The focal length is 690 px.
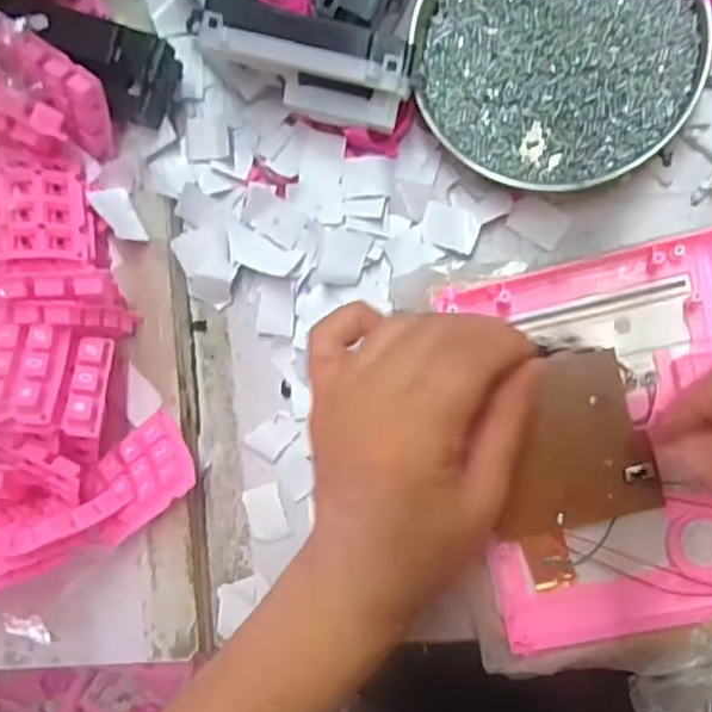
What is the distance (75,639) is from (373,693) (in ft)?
0.617

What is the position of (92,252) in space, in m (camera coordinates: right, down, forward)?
(-0.125, -0.048, 0.368)

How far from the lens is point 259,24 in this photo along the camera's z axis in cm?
37.1

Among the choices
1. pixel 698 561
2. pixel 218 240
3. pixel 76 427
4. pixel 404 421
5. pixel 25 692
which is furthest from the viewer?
pixel 25 692

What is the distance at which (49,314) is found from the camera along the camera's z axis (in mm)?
334

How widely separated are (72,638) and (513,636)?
235 mm

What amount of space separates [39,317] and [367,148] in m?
0.172

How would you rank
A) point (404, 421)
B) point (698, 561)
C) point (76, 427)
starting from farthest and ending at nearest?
point (76, 427)
point (698, 561)
point (404, 421)

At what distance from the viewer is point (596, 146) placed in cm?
33.2

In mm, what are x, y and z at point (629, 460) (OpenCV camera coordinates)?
(120, 47, 285)

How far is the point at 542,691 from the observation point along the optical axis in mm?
396

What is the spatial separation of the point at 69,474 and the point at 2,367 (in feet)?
0.183

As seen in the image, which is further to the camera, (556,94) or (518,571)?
(556,94)

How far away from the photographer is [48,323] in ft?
1.101

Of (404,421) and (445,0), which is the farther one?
(445,0)

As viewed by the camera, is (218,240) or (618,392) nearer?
(618,392)

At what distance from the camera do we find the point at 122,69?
0.367m

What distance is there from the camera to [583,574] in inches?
11.67

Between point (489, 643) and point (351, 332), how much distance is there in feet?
0.495

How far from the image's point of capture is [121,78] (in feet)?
1.208

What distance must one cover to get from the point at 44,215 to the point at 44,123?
4.1cm

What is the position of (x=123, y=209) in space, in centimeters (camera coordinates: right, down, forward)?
(-11.4, -7.2, 38.1)

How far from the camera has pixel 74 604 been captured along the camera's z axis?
0.381 metres
